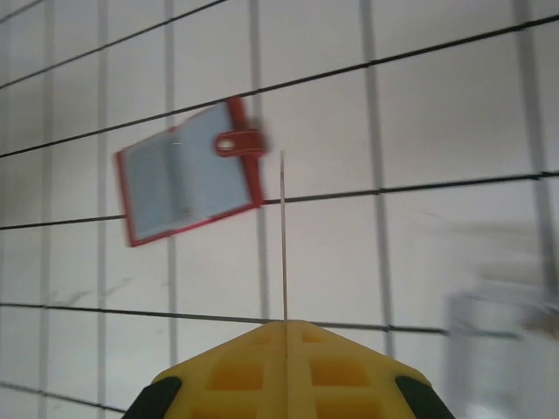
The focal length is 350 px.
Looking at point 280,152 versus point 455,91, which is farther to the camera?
point 280,152

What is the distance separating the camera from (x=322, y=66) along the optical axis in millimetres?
282

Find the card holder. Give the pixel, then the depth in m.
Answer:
(188,175), 0.323 m

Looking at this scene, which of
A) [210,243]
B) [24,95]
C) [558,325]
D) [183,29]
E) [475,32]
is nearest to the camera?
[558,325]

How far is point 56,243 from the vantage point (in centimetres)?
41.1

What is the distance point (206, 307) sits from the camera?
31.4cm

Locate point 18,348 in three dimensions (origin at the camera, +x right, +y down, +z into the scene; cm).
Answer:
(-32.6, 17.0, 42.8)

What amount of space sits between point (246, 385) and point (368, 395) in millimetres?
26

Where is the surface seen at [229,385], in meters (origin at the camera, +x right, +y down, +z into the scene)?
(-0.010, 0.036, 0.072)

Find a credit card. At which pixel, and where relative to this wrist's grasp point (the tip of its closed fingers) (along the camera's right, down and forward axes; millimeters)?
[284,236], offset (2, -15, 194)

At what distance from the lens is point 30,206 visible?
0.436 metres

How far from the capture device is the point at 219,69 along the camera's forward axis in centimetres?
32.6

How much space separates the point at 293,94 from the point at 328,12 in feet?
0.236

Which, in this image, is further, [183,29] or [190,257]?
[183,29]

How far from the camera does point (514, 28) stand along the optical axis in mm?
227

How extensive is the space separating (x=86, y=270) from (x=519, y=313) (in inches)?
15.94

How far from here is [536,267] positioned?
214 mm

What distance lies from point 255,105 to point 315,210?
0.363ft

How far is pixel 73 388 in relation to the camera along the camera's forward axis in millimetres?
382
